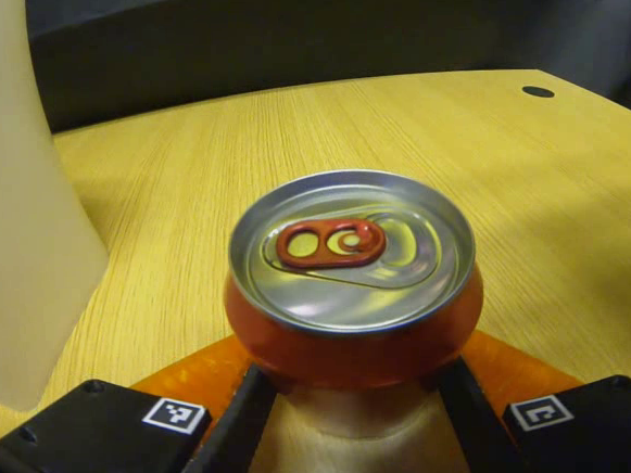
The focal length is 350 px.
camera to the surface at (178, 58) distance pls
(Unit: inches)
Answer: About 15.1 in.
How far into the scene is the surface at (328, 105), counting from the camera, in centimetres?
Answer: Close to 40.8 cm.
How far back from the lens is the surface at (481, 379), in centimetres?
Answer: Maybe 9.3 cm.
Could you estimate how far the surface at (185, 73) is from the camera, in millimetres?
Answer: Maybe 408 mm.
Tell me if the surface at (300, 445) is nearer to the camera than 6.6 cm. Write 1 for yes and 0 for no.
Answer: 0
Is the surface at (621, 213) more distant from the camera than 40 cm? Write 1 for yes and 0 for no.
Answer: 0
